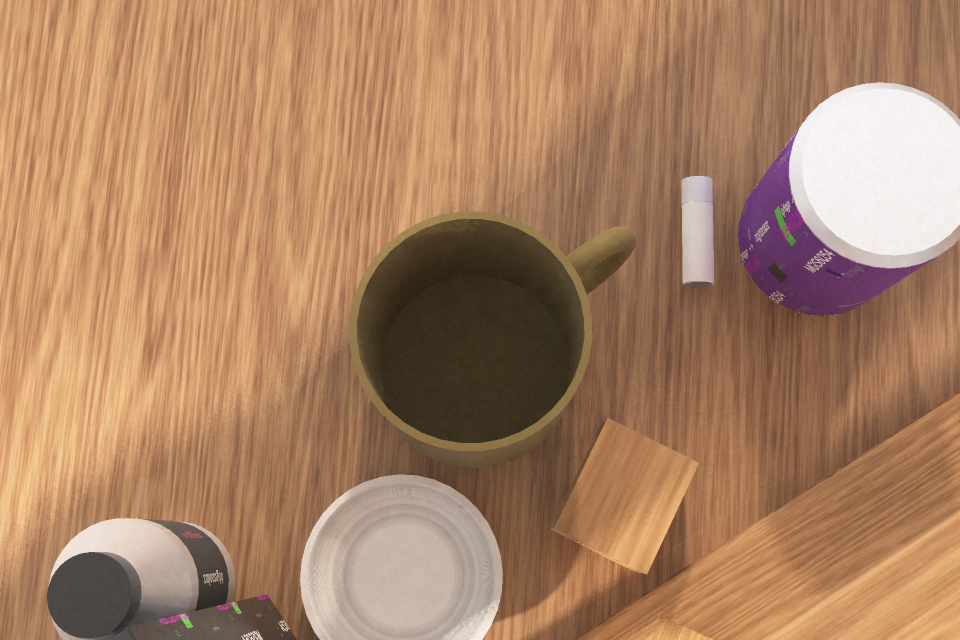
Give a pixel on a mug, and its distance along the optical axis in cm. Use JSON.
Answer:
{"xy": [477, 332], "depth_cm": 57.2}

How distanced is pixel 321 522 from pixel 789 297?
0.229 meters

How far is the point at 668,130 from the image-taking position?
1.943ft

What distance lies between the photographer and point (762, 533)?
0.550 m

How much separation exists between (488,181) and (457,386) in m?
0.099

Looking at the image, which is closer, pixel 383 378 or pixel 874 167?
pixel 874 167

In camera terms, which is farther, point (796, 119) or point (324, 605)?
point (796, 119)

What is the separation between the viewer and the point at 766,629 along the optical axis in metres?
0.542

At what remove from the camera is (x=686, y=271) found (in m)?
0.569

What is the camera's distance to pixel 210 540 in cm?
54.1

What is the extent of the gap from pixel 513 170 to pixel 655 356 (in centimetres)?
11.0

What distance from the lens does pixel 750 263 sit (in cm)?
56.5

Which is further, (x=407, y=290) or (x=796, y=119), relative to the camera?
(x=796, y=119)

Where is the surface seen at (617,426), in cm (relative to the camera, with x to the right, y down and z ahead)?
(5.8, 4.5, 52.4)

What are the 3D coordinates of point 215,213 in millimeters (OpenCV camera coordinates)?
(-125, -50, 587)

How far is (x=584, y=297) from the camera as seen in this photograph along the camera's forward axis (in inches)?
18.48

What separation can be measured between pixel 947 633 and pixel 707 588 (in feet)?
0.829

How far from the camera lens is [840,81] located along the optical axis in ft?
1.954

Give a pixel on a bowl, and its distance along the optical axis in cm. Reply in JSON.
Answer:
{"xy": [401, 564], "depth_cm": 55.4}
